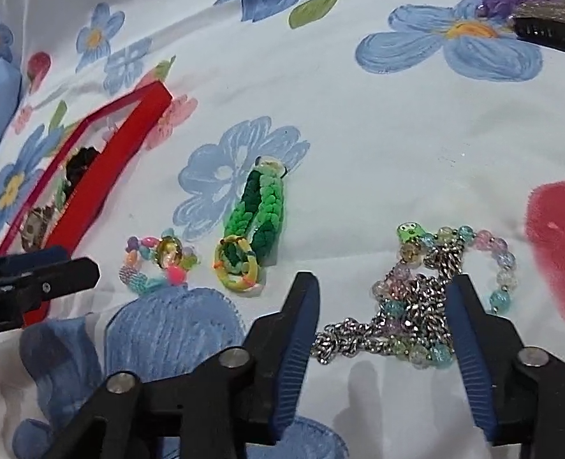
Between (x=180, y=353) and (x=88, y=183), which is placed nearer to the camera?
(x=180, y=353)

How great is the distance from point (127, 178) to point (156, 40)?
28.7 cm

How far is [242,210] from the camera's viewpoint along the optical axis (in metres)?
0.238

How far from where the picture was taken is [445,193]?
182 mm

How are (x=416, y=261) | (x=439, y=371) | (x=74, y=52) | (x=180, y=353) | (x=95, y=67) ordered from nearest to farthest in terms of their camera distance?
(x=439, y=371) < (x=416, y=261) < (x=180, y=353) < (x=95, y=67) < (x=74, y=52)

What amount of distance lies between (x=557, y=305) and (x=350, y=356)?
0.288 ft

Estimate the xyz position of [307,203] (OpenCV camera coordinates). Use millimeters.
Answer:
(14, -15, 224)

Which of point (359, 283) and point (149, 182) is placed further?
point (149, 182)

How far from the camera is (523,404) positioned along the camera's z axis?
6.3 cm

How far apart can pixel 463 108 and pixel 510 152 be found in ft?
0.146

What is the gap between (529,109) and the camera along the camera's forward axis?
0.178 m

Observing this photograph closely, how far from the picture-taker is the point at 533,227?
0.476ft

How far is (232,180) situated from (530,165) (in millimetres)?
192

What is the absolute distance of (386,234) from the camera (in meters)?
0.188

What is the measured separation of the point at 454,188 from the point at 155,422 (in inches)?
6.60

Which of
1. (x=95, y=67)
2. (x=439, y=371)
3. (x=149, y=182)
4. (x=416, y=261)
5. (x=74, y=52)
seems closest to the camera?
(x=439, y=371)

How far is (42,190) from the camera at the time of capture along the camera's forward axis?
0.476 meters

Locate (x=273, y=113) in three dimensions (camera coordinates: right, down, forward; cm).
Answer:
(-0.9, -8.8, 29.4)

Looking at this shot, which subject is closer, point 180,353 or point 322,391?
point 322,391

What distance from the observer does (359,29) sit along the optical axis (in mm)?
315

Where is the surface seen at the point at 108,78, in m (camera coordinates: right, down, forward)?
(-0.299, -0.229, 0.567)

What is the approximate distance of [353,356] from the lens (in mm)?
161

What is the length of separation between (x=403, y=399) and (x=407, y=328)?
0.031 metres
